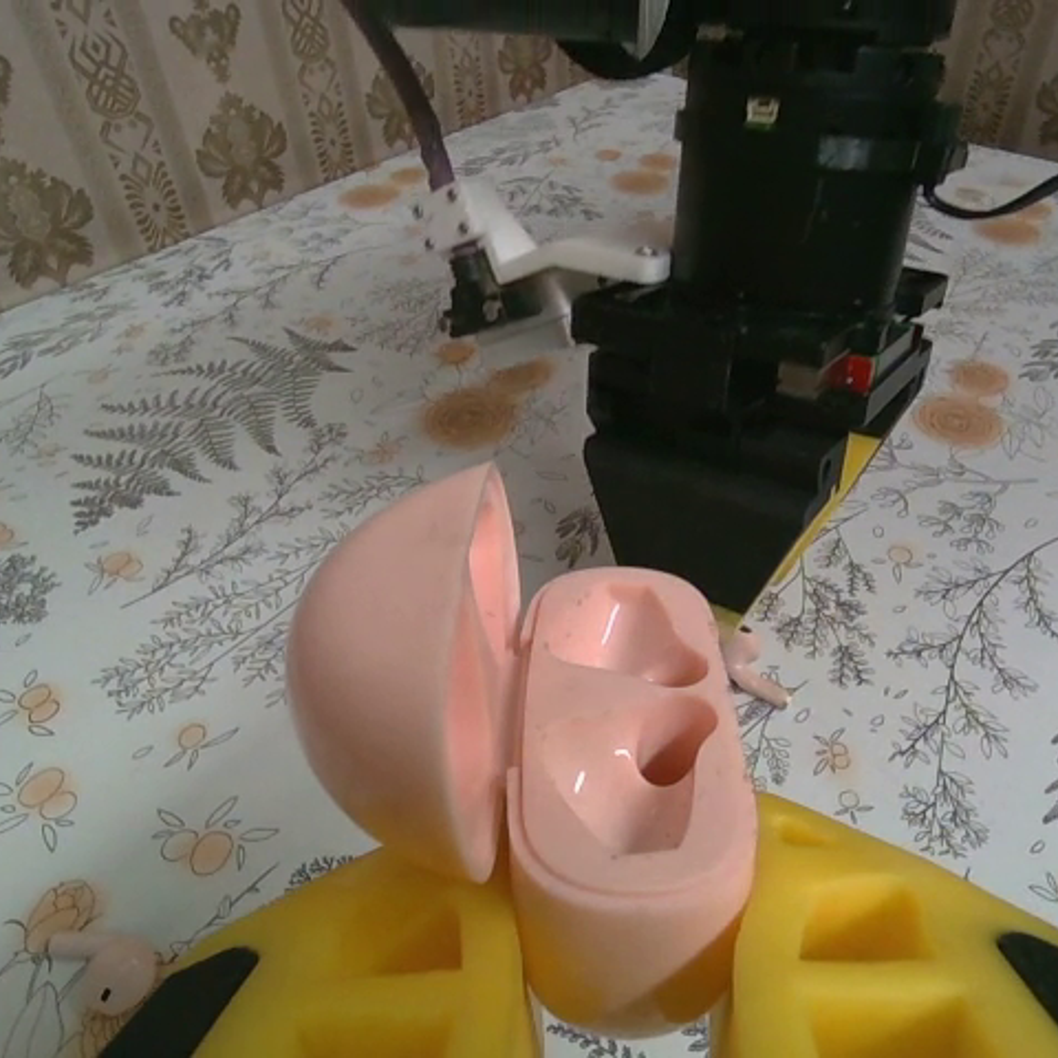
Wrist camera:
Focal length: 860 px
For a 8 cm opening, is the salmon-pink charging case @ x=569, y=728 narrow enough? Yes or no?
yes
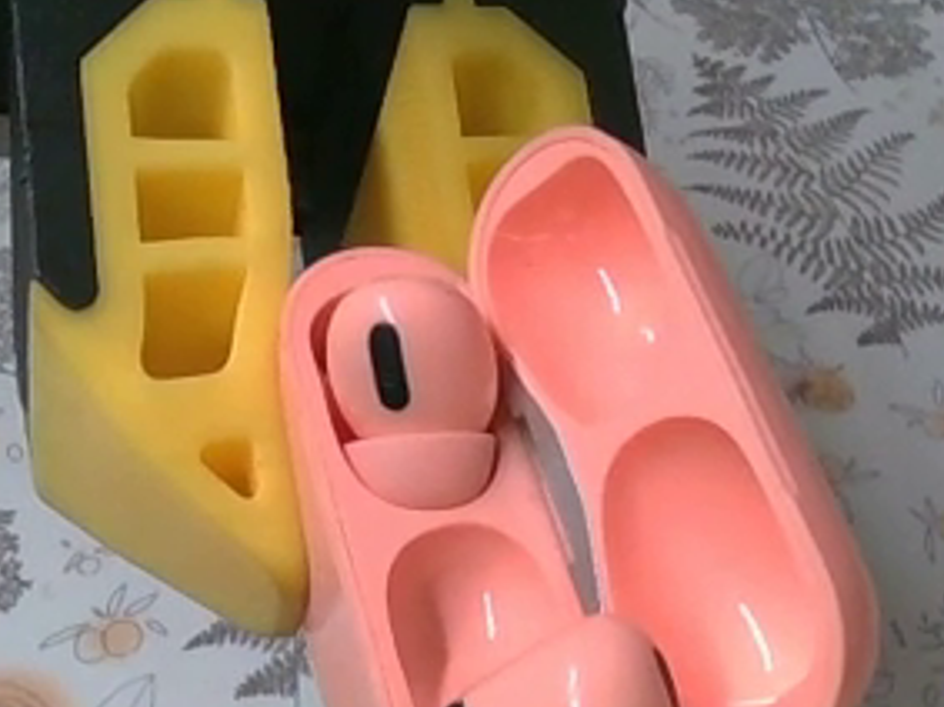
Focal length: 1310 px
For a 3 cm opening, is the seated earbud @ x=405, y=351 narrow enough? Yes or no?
yes
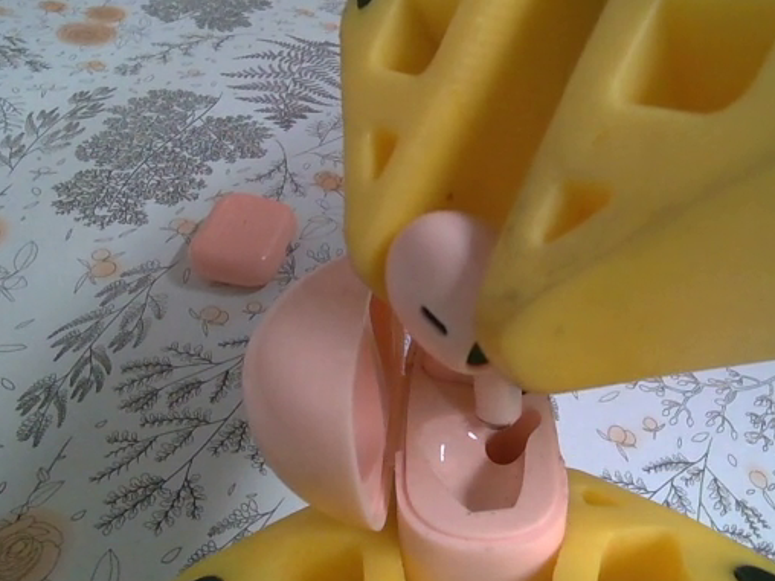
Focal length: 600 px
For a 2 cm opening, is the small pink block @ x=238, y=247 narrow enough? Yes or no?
no
